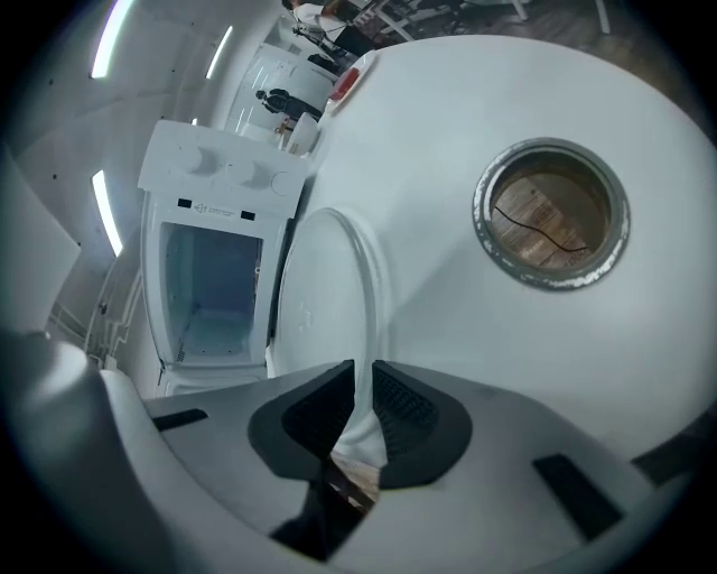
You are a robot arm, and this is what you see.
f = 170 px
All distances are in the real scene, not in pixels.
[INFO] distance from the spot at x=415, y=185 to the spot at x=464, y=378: 0.119 metres
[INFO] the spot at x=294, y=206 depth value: 0.241 metres
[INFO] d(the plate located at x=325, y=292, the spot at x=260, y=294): 0.197 metres
